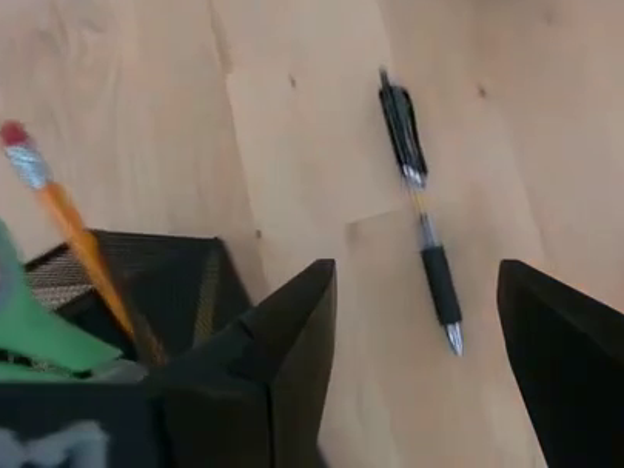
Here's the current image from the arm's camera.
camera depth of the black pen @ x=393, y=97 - 25.9 cm
